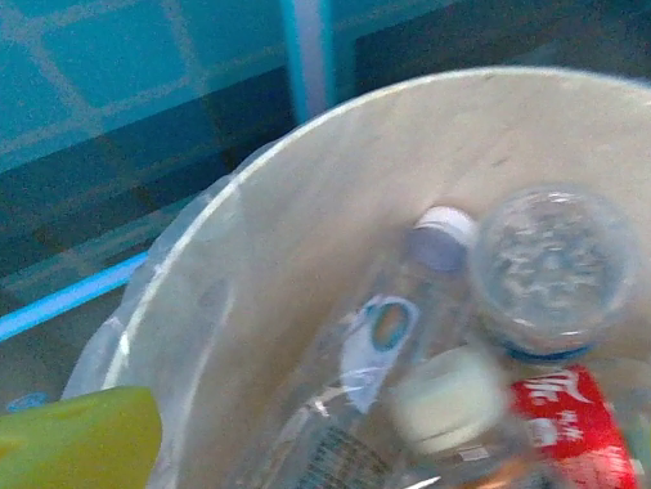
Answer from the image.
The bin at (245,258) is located 10.4 centimetres from the end effector's fingertips.
